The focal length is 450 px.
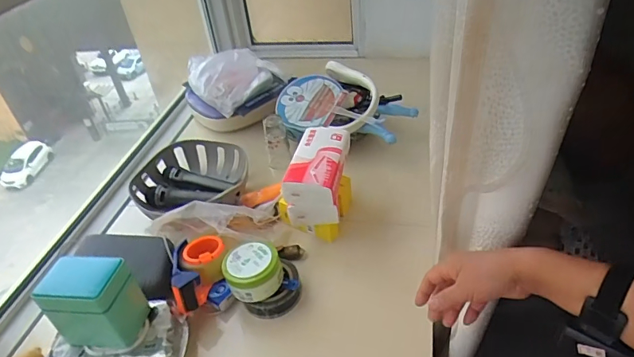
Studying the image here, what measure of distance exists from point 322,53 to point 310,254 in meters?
0.89

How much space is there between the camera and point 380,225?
35.71 inches

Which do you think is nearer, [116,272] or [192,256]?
[116,272]

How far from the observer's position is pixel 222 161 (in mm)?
1091

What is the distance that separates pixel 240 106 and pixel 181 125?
23.5 centimetres

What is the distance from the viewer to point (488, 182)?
516 millimetres

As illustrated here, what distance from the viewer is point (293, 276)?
778 millimetres

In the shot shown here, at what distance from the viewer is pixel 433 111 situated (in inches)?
24.63

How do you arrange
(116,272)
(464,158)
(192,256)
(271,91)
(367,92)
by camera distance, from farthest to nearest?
1. (271,91)
2. (367,92)
3. (192,256)
4. (116,272)
5. (464,158)

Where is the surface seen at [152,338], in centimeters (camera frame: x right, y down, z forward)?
(-25.5, 24.7, 70.2)

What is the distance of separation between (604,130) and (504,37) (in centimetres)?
96.0

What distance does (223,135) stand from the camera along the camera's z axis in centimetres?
124.6

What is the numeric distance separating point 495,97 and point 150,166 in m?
0.85

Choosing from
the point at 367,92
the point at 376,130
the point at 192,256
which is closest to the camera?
the point at 192,256

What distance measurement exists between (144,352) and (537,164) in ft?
1.98

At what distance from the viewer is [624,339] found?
409 millimetres

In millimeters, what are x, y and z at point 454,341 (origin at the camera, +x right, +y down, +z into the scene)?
(210, 249, 692)

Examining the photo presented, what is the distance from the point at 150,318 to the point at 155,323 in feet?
0.07

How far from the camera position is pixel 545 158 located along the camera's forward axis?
1.471 feet

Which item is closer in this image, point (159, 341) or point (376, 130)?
point (159, 341)

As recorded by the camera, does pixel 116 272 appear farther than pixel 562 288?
Yes

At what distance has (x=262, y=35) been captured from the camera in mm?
2131

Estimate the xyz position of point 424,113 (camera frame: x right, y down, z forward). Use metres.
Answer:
(0.249, -0.151, 1.056)
